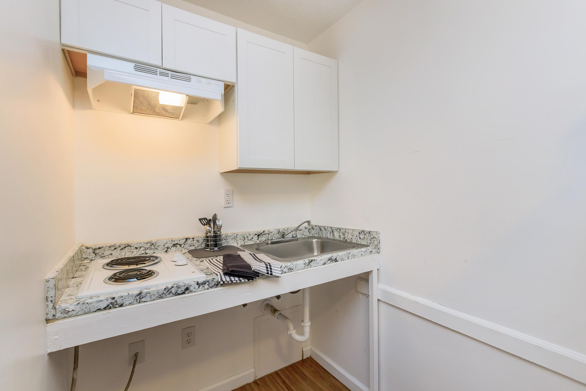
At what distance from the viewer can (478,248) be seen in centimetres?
116

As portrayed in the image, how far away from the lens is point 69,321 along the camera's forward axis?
2.77 ft

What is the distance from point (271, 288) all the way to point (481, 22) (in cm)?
151

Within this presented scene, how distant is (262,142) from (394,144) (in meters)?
0.77

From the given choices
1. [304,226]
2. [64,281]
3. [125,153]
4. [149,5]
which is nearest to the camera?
[64,281]

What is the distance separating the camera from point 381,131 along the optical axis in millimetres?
1595

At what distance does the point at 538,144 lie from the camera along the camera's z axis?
99 cm

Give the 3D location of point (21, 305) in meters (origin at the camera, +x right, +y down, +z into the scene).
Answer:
(-0.65, 0.26, 0.63)

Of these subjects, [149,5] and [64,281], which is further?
[149,5]

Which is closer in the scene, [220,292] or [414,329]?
[220,292]

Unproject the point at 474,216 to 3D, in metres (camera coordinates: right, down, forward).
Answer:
(0.81, 0.10, 1.17)

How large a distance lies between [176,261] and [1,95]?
946 millimetres

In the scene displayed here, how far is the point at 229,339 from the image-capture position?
5.75 ft

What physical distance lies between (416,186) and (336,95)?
898 mm

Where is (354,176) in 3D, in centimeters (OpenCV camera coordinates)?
(42, -13, 178)

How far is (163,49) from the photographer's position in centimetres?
126

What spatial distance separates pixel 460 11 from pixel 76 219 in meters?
2.12

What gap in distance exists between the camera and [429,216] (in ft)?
4.43

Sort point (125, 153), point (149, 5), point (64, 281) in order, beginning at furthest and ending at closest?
point (125, 153) → point (149, 5) → point (64, 281)

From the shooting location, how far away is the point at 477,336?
115 centimetres

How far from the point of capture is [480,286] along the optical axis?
115 cm

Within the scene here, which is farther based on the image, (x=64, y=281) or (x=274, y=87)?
(x=274, y=87)

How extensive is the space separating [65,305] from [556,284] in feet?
5.54
